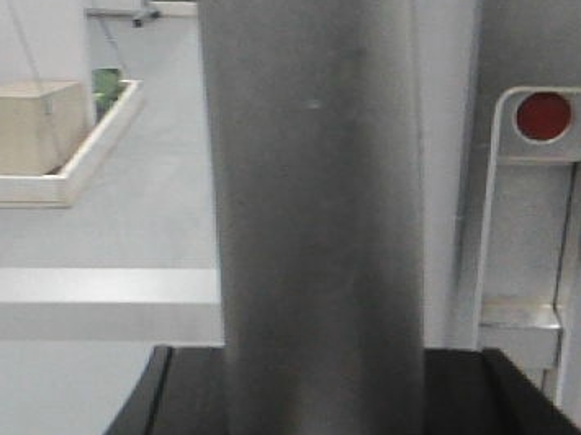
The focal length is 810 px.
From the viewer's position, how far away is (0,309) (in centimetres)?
20.9

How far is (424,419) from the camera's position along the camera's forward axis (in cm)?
9.0

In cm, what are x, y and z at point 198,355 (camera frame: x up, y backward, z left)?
(-1.7, -10.2, 1.1)

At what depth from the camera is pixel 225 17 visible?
7.7 cm

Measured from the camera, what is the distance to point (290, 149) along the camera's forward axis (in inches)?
3.12

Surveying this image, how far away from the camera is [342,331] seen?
83mm

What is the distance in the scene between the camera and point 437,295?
0.226 m

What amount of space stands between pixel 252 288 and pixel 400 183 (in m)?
0.018

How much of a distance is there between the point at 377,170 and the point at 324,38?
0.046 ft

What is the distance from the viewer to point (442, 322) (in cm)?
22.9

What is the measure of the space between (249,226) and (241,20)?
0.067 ft

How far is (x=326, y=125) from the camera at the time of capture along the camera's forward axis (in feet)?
0.258

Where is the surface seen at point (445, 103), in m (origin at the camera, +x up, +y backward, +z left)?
(0.030, -0.211, -0.041)

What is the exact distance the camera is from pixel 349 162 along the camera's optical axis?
79 millimetres

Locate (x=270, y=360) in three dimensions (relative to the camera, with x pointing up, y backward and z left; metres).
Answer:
(-0.015, -0.084, 0.002)
